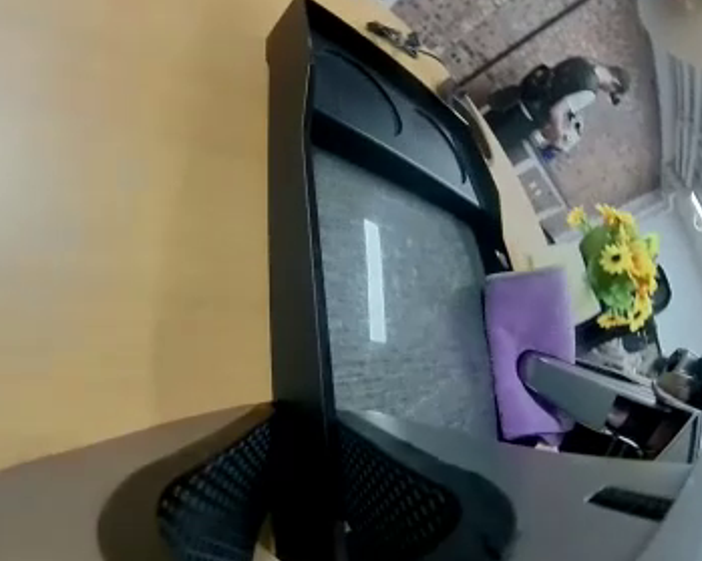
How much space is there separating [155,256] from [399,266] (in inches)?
5.02

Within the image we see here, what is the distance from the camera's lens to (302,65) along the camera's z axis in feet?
0.438

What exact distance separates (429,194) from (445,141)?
8.6cm

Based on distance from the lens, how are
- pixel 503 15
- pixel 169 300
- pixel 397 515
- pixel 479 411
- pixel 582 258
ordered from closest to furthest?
pixel 397 515
pixel 169 300
pixel 479 411
pixel 582 258
pixel 503 15

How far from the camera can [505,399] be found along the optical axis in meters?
0.214

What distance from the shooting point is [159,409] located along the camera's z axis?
8.8cm

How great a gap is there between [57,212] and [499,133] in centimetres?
274.8

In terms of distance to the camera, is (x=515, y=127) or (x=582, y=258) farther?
(x=515, y=127)

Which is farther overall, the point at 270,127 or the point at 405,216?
the point at 405,216

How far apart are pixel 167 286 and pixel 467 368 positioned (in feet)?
0.594

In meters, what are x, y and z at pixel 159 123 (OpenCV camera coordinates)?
(-0.089, -0.073, 0.114)

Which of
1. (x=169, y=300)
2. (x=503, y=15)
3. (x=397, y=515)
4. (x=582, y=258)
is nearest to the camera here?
(x=397, y=515)

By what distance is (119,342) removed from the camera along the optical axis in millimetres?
85

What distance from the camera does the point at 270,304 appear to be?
0.127 metres

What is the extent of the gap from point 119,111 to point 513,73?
316.0 centimetres

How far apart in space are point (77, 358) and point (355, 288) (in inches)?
4.75

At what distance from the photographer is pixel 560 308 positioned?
214 mm

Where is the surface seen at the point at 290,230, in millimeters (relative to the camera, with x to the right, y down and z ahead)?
(-25, -21, 124)

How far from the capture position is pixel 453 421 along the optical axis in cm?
17.1

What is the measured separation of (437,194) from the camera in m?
0.227

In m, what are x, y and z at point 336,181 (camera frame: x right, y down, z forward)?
(-0.007, -0.055, 0.163)

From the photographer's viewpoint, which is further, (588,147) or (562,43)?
(588,147)

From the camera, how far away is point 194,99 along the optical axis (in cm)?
13.1
